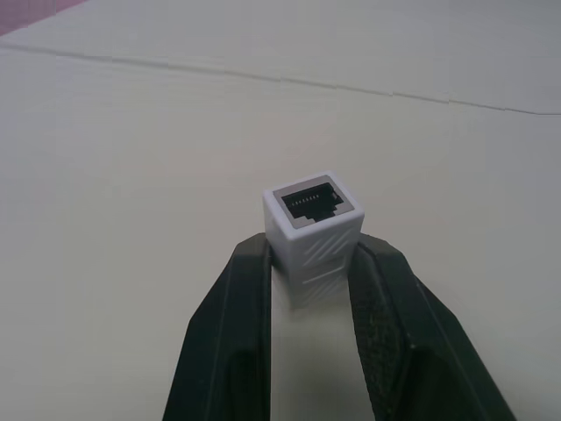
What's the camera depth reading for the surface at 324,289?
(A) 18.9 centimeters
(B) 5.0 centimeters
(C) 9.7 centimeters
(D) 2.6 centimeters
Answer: (C) 9.7 centimeters
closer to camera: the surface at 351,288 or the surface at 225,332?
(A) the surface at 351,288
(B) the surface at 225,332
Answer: (B) the surface at 225,332
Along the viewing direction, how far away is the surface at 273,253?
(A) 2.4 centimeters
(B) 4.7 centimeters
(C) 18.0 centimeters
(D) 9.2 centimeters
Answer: (D) 9.2 centimeters
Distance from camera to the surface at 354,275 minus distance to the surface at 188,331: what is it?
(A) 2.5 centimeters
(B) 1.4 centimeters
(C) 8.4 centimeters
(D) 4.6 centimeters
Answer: (A) 2.5 centimeters
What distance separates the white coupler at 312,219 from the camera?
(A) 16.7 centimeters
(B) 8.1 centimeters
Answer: (B) 8.1 centimeters
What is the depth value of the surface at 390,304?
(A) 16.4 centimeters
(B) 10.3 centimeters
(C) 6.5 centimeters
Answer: (C) 6.5 centimeters
